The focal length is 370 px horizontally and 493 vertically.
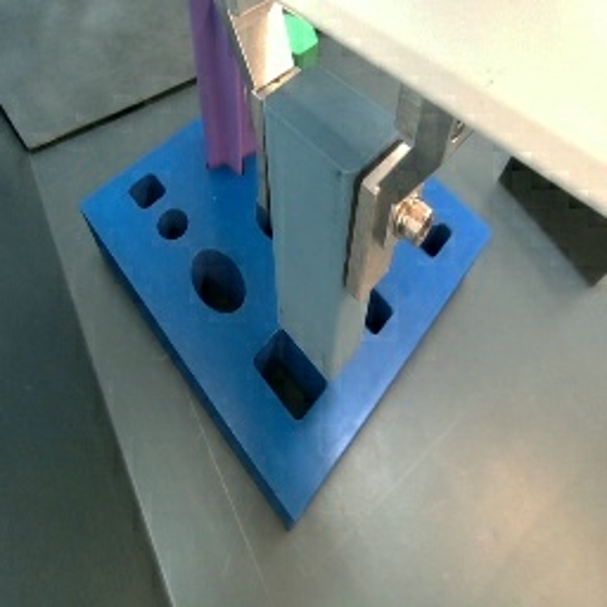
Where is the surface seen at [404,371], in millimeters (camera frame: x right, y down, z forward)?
(87, 39, 299)

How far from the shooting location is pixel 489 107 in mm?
67

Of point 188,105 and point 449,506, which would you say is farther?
point 188,105

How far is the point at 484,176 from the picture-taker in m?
0.395

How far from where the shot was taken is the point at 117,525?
0.217 metres

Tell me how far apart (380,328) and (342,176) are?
0.183m

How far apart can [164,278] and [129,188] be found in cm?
7.1

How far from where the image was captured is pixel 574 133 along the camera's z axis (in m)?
0.060

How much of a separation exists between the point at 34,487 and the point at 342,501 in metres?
0.180

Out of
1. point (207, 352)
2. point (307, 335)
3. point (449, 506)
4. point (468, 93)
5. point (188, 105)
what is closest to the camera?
point (468, 93)

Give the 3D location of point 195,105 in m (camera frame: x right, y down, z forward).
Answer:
(-0.109, -0.163, 0.399)

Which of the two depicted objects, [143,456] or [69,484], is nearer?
[69,484]

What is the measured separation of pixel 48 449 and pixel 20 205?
0.578 ft

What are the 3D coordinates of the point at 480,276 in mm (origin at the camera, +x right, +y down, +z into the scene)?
(171, -21, 343)

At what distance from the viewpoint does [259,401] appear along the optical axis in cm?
22.7

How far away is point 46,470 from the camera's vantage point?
0.188m

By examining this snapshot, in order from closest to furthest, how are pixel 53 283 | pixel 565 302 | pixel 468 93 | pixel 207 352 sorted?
pixel 468 93 < pixel 207 352 < pixel 53 283 < pixel 565 302

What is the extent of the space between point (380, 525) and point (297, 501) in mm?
79

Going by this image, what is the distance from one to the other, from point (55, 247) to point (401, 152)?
311 mm

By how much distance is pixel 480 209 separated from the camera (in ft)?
1.232

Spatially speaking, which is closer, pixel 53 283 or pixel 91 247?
pixel 53 283

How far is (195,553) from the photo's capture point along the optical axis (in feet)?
0.771

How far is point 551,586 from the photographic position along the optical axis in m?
0.246
